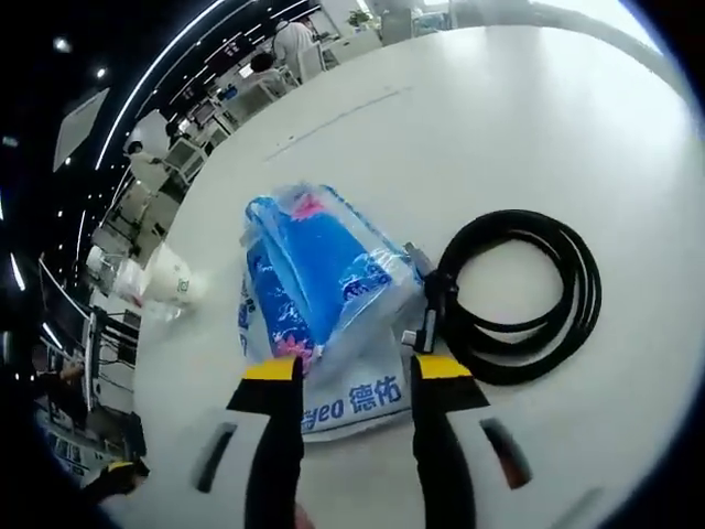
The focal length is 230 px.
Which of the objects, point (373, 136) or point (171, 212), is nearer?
point (373, 136)

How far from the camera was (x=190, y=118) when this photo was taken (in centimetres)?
228.9

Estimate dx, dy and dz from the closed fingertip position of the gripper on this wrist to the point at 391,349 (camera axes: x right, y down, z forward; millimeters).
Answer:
(12, 7, 25)

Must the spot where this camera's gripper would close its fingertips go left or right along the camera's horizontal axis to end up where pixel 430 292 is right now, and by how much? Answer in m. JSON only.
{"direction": "right", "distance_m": 0.039}

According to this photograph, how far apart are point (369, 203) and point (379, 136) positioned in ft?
0.45

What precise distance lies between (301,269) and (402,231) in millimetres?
97

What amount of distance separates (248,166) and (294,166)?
0.22 m

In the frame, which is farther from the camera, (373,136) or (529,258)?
(373,136)

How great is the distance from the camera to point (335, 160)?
1.064ft

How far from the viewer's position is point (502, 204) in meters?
0.18

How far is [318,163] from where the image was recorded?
0.34m

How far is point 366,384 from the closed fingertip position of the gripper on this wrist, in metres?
0.04

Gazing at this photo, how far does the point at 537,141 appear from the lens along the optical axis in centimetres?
18.6

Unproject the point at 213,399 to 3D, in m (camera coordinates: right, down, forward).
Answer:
(-0.181, 0.175, 0.212)

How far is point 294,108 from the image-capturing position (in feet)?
2.02

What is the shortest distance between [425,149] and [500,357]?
23.7cm

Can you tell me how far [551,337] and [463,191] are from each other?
0.15 metres

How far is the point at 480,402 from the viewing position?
0.209 ft

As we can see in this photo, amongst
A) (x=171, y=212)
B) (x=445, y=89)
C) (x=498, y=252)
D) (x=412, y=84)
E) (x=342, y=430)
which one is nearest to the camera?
(x=342, y=430)

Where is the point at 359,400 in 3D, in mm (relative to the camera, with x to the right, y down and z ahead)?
(1, 96, 139)

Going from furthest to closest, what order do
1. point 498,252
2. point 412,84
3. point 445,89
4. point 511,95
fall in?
point 412,84, point 445,89, point 511,95, point 498,252

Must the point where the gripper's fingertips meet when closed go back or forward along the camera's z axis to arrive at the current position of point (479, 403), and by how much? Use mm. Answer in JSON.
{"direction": "back", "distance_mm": 64}

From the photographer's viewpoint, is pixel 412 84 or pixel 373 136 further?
pixel 412 84

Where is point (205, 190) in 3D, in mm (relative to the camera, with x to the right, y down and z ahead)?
(-499, -229, 623)

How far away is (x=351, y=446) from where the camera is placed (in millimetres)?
135

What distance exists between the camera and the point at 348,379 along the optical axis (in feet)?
0.49
